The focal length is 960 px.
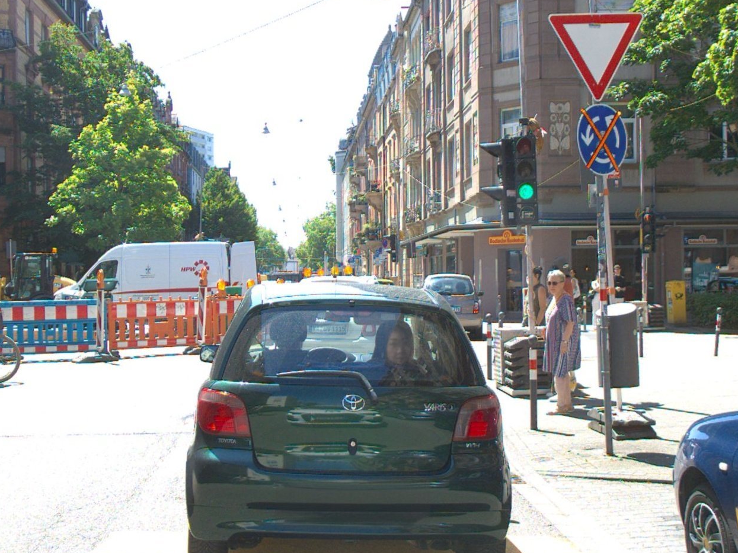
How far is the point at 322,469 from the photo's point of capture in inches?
173

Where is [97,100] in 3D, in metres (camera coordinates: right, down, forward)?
(-12.61, -7.81, 43.91)

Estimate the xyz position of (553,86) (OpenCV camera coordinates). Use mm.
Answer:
(6339, -6216, 33328)

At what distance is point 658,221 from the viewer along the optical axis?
32253 mm

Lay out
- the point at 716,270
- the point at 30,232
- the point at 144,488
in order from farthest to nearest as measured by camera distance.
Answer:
the point at 30,232
the point at 716,270
the point at 144,488

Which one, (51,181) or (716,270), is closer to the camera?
(716,270)

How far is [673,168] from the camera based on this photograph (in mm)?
33619

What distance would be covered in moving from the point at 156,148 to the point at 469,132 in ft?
50.4

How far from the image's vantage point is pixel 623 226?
109 ft

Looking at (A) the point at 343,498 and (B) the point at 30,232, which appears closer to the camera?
(A) the point at 343,498

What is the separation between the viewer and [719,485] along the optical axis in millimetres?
4610

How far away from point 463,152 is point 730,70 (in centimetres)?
2164

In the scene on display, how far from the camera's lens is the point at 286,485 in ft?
14.1

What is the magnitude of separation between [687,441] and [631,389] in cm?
782

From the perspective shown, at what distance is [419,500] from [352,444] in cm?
39

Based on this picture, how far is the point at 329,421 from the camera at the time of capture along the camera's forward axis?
4.40 metres

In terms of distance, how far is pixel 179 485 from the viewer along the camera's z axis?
7.12m

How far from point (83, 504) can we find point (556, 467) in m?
3.99

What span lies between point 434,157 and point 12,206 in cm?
2013

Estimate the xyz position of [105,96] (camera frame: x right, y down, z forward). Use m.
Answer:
(-12.04, -7.89, 43.32)

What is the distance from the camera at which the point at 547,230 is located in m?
33.3

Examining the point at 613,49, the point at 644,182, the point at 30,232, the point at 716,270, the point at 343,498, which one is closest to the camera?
the point at 343,498

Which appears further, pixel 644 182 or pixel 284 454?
pixel 644 182
